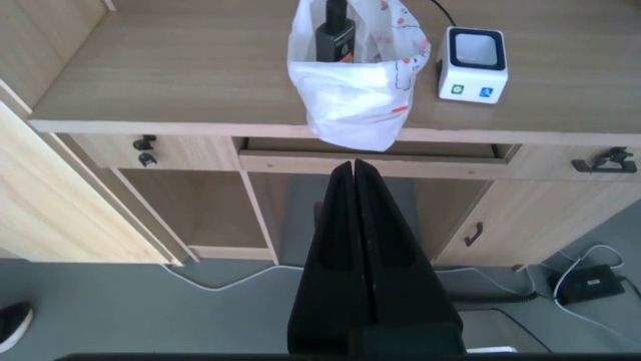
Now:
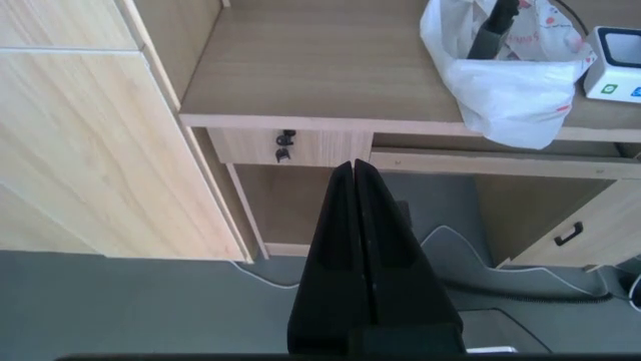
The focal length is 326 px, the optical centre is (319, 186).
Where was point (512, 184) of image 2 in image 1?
[435, 184]
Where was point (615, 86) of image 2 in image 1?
[462, 87]
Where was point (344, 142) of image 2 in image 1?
[207, 146]
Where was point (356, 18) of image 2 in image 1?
[236, 22]
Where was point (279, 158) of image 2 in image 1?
[145, 163]
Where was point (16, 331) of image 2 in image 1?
out of view
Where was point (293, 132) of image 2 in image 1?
[154, 137]
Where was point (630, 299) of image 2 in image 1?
[555, 297]
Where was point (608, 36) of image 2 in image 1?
[459, 37]
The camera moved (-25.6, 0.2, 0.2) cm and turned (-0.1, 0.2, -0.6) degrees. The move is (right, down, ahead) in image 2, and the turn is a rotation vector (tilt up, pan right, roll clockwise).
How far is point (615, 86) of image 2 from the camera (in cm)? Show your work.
Match in image 1: (462, 87)
Lens distortion: small
Corrected for the turn = (462, 87) rotated by (0.1, -0.2, 0.6) degrees = (462, 88)
Disparity in x = 462 - 615 = -153 px
Pixels from centre = 462 - 319 = 143 px
Depth = (focal length * move right - pixels from centre * move ahead) / disparity = (326 * (-25.6) - 143 * 0.2) / (-153) = (-8345.6 - 28.6) / (-153) = -8374.2 / (-153) = 54.7 cm
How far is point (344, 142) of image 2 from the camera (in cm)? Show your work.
Match in image 1: (207, 146)
Lens distortion: small
Corrected for the turn = (207, 146) rotated by (0.1, -0.2, 0.6) degrees = (206, 144)
Disparity in x = 206 - 344 = -138 px
Pixels from centre = 206 - 319 = -113 px
Depth = (focal length * move right - pixels from centre * move ahead) / disparity = (326 * (-25.6) - (-113) * 0.2) / (-138) = (-8345.6 - (-22.6)) / (-138) = -8323 / (-138) = 60.3 cm
